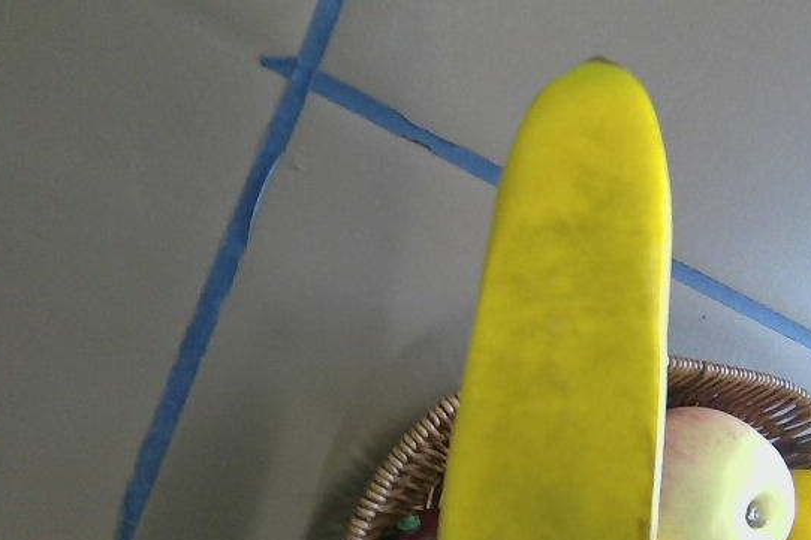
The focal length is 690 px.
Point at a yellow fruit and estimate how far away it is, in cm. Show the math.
Position in the image: (546, 531)
Opposite edges: (463, 386), (663, 397)
Size in pixels = √((663 − 463)² + (397 − 386)²) = 200 px
Physical size ≈ 3.4 cm
Distance from the camera = focal length × physical size ÷ size in pixels = 690 × 3.4 ÷ 200 = 11.7 cm
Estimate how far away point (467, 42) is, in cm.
32.1
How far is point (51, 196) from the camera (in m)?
0.268
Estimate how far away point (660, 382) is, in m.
0.116
